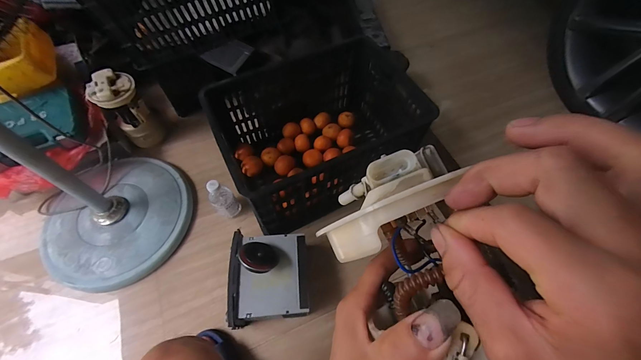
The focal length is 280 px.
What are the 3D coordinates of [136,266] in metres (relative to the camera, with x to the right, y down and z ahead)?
(-0.476, 0.223, 0.731)

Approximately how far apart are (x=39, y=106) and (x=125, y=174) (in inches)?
10.16

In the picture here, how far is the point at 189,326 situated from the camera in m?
0.685

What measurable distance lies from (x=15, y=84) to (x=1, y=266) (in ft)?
1.514

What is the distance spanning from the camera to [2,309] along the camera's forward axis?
0.686 m

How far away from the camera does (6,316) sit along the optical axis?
0.683m

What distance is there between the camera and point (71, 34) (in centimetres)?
95.8

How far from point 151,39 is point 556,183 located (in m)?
0.920

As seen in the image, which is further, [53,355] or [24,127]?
[24,127]

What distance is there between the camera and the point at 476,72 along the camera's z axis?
1107 millimetres

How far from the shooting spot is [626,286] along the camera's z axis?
3.49 inches

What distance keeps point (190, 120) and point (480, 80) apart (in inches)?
43.50

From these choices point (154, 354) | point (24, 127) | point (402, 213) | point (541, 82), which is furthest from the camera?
point (541, 82)

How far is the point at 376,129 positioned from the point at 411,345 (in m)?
0.824

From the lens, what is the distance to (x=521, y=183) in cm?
12.6

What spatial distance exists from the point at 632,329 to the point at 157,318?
32.54 inches

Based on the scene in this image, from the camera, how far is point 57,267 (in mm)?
715

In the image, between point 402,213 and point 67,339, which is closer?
point 402,213

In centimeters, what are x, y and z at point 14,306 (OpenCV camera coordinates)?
(-74.3, 30.6, 68.7)

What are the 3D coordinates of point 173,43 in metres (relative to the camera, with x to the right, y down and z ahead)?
(-0.402, -0.374, 0.775)

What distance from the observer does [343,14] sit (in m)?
1.114

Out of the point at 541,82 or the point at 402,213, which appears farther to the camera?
the point at 541,82

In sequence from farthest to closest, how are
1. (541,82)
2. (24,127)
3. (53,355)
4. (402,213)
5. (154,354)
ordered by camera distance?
1. (541,82)
2. (24,127)
3. (53,355)
4. (154,354)
5. (402,213)
